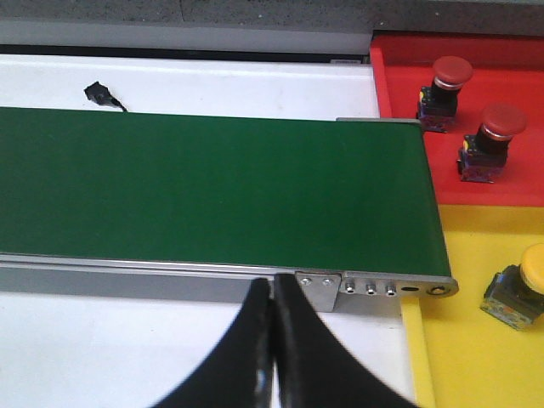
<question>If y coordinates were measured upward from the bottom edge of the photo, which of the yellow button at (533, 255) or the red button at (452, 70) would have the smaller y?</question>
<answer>The yellow button</answer>
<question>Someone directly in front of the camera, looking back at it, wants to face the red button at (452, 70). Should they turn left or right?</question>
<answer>Left</answer>
